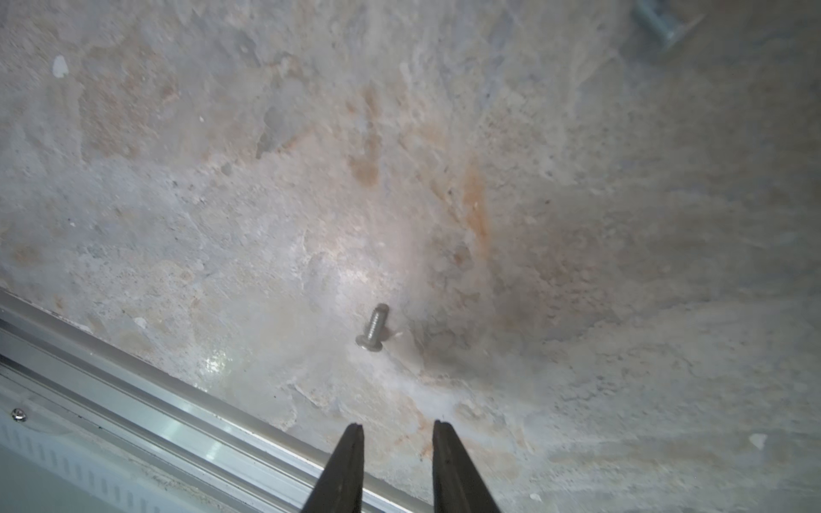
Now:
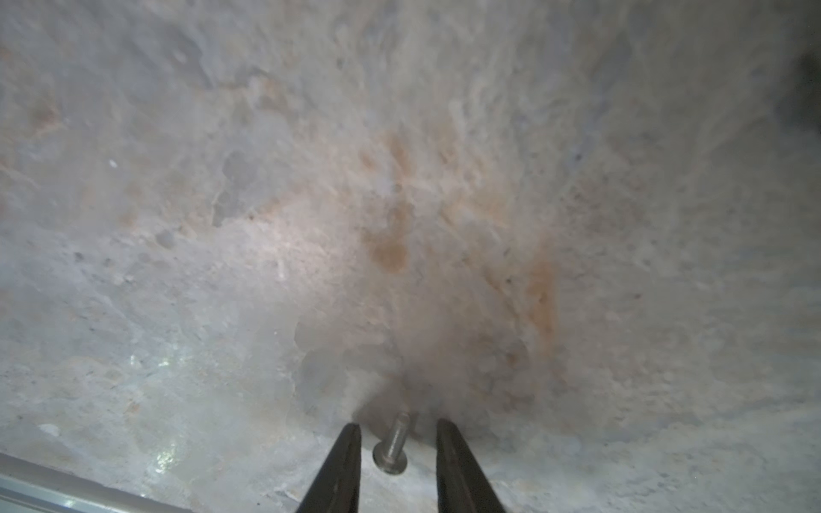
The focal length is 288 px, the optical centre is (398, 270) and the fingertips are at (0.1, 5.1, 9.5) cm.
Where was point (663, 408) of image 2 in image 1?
[586, 307]
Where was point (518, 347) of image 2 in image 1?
[462, 249]
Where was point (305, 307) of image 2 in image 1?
[311, 217]
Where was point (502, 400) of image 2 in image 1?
[454, 298]
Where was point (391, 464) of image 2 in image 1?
[371, 345]
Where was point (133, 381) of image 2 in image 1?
[197, 281]
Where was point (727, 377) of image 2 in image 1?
[635, 276]
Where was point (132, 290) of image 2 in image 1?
[203, 208]
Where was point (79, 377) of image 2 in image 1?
[164, 277]
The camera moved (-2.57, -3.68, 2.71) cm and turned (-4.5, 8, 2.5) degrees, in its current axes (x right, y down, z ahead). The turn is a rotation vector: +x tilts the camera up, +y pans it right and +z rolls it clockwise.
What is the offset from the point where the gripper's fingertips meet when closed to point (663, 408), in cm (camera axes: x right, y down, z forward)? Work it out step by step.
Same point in image 1: (586, 307)
Lens distortion: small
Corrected for the turn = (586, 307) rotated by (4.5, -8, -2.5) degrees = (533, 276)
Disparity in y = 276 - 408 = -132 px
Pixels from centre = 276 - 270 = 6 px
Depth = (focal length × move down - pixels from centre × move ahead) / disparity = (288 × (-3.68) - 6 × 2.71) / (-132) = (-1059.84 - 16.26) / (-132) = -1076.1 / (-132) = 8.2 cm
Right of the camera ≈ 7.6 cm
Down from the camera ≈ 3.6 cm
Offset = (right, down, depth) - fingertips = (7.6, 3.6, 8.2) - (0.1, 5.1, 9.5) = (7.5, -1.5, -1.3) cm
Between the fingers? no
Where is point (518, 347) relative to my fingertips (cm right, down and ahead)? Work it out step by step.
Same point in image 1: (462, 249)
Lens distortion: small
Corrected for the turn = (462, 249) rotated by (4.5, -8, -2.5) degrees = (420, 225)
Disparity in y = 225 - 347 = -122 px
Pixels from centre = 225 - 270 = -45 px
Depth = (focal length × move down - pixels from centre × move ahead) / disparity = (288 × (-3.68) - (-45) × 2.71) / (-122) = (-1059.84 - (-121.95)) / (-122) = -937.89 / (-122) = 7.7 cm
Right of the camera ≈ 3.2 cm
Down from the camera ≈ 1.9 cm
Offset = (right, down, depth) - fingertips = (3.2, 1.9, 7.7) - (0.1, 5.1, 9.5) = (3.1, -3.2, -1.8) cm
Between the fingers? no
